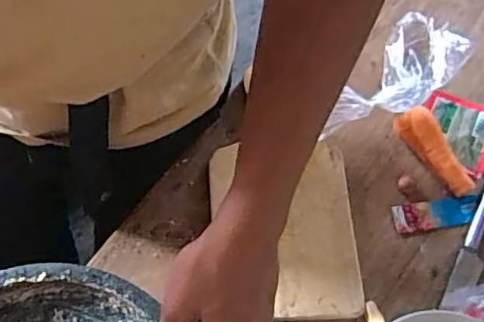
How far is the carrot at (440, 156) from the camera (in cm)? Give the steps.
Opposite edges: (408, 110), (463, 196)
Physical size ≈ 10.5 cm
Size in pixels = √((463 − 408)² + (196 − 110)²) = 102 px
Focal length ≈ 590 px
Distance = focal length × physical size / size in pixels = 590 × 10.5 / 102 = 60.7 cm
